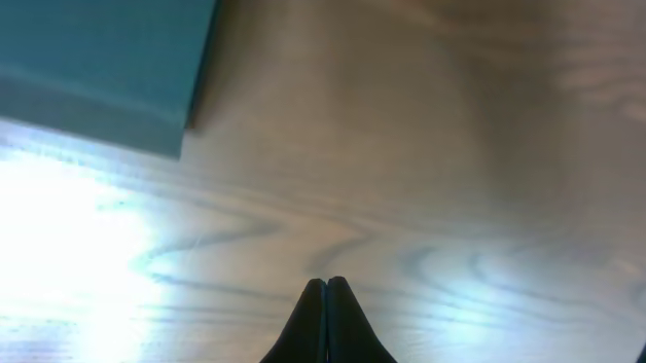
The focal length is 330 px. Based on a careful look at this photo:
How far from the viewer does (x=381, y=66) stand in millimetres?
261

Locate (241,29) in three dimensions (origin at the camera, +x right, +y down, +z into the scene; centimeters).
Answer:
(-5.5, -10.2, 22.3)

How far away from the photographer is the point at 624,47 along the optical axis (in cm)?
33.9

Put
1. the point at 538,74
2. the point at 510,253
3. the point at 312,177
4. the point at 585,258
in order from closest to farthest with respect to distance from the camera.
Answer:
1. the point at 312,177
2. the point at 538,74
3. the point at 510,253
4. the point at 585,258

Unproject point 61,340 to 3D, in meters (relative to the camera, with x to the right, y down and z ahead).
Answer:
(-0.189, 0.115, 0.239)

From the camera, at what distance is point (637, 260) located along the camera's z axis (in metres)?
0.450

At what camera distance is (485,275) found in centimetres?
36.1

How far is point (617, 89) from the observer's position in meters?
0.353

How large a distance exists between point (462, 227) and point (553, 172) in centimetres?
12.3

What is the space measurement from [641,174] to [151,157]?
0.534 metres

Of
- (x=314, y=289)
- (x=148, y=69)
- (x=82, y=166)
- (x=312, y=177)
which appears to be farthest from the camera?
(x=312, y=177)

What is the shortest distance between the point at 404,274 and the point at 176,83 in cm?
26.6

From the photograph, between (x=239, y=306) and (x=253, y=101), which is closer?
(x=253, y=101)

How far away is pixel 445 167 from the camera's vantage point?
30.6 cm

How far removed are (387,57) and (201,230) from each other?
0.642 ft

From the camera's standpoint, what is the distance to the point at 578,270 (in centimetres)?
41.4

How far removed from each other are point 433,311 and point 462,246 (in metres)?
0.076

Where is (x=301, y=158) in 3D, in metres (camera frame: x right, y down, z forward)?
(-0.016, -0.018, 0.260)

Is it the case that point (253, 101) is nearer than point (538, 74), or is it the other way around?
point (253, 101)

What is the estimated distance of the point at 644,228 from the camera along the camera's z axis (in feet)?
1.428

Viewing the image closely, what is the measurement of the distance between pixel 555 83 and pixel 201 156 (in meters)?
0.335

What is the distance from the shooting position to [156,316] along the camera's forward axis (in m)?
0.257
